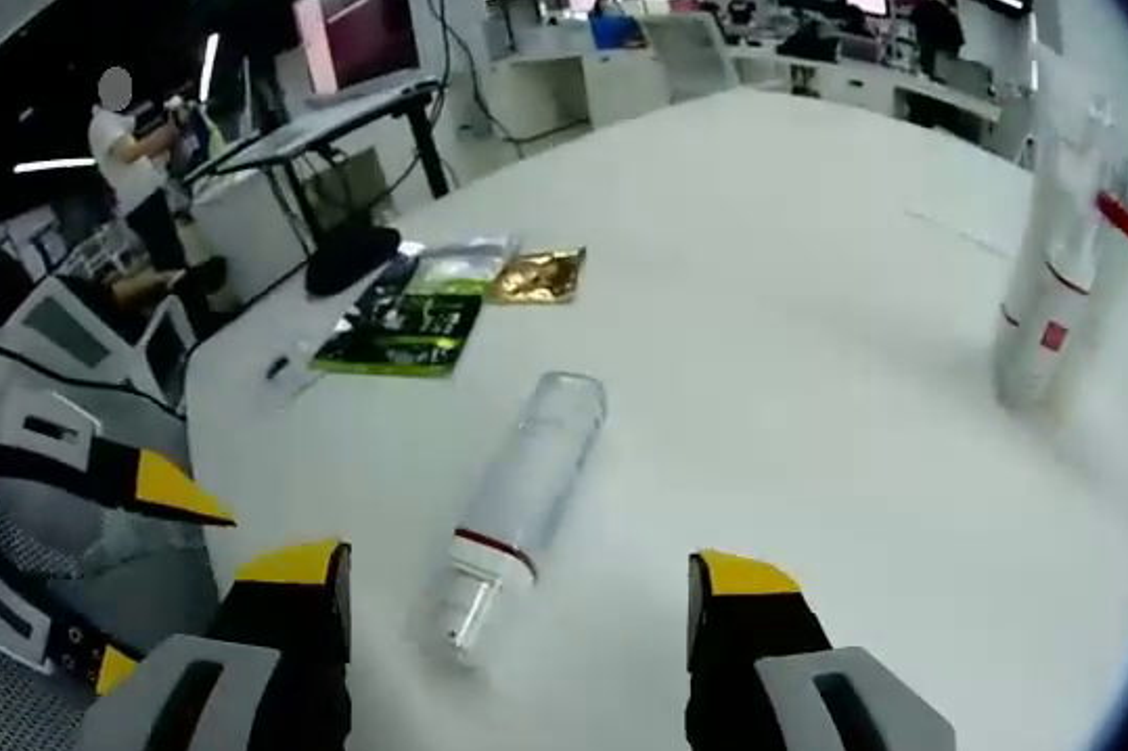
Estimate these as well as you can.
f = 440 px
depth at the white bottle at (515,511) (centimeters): 14
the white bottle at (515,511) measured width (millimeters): 30
